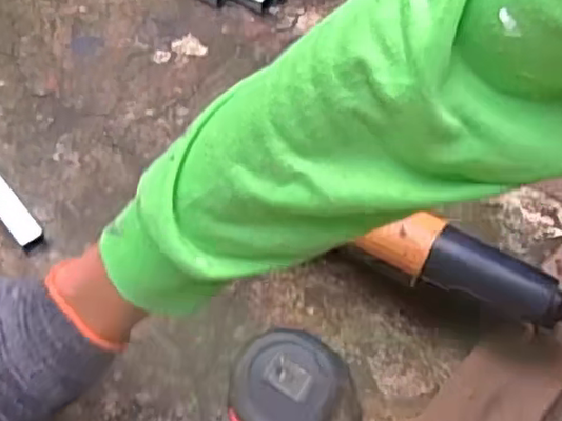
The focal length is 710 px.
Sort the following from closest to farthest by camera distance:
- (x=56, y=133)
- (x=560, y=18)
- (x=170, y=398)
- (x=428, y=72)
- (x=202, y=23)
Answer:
(x=560, y=18)
(x=428, y=72)
(x=170, y=398)
(x=56, y=133)
(x=202, y=23)

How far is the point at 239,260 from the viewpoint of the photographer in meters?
0.358

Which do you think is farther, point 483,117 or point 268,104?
point 268,104

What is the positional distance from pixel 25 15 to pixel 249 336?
0.424m

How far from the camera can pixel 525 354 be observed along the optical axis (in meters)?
0.538

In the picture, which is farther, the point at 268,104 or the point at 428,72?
the point at 268,104

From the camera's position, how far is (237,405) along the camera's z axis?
1.605 ft

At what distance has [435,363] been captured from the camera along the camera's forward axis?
545 mm

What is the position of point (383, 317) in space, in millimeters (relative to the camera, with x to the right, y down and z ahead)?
(80, 83, 565)

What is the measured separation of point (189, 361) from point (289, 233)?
23.2 cm

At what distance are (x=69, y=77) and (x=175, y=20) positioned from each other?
12.9 centimetres

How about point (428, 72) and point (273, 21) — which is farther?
point (273, 21)

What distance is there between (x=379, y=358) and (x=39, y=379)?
0.827ft

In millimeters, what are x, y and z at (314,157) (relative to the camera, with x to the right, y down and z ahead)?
(15, -24, 313)

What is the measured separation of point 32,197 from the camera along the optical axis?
1.991ft

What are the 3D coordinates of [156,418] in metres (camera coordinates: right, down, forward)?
(-0.089, 0.148, 0.512)

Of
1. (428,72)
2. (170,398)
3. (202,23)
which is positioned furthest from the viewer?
(202,23)

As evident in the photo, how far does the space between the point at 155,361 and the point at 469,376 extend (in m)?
0.230

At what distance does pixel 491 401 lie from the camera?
0.513m

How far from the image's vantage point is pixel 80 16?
72.9cm

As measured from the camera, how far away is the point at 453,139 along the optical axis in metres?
0.276

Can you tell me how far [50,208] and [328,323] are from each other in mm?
255

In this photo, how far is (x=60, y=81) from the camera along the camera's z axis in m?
0.680
